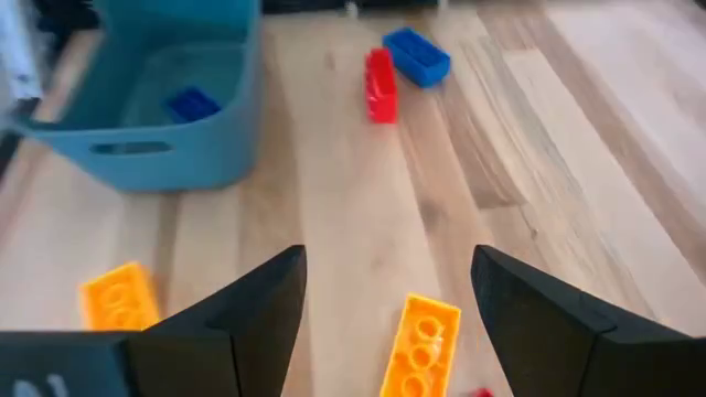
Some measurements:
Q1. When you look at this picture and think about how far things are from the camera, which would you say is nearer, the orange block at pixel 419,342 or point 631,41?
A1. The orange block at pixel 419,342

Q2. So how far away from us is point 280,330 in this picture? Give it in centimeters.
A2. Approximately 8.2 cm

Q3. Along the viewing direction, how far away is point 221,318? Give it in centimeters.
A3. Approximately 6.3 cm

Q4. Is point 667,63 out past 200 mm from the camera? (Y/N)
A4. Y

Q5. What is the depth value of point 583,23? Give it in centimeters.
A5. Approximately 40.7 cm

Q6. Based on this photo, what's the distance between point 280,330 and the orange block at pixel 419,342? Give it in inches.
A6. Approximately 5.2 in

